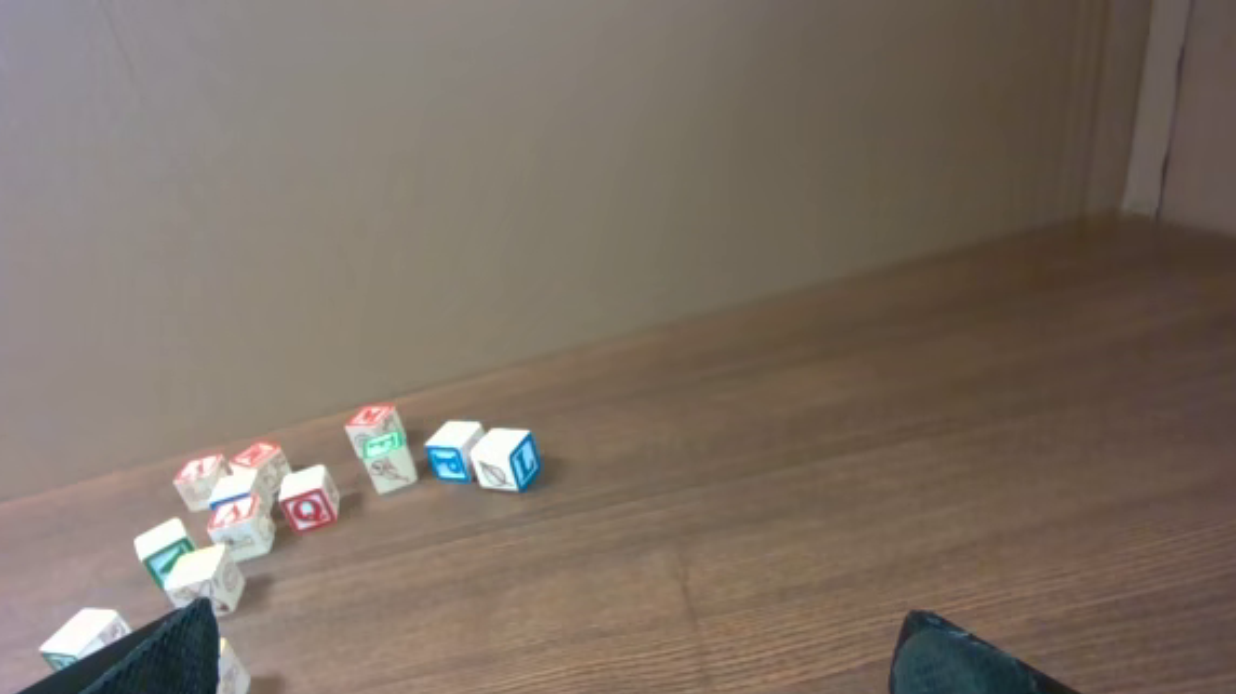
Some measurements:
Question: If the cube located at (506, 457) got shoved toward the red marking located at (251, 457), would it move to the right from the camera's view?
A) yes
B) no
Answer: B

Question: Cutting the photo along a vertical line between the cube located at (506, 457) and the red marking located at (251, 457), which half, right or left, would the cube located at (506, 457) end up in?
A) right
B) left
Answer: A

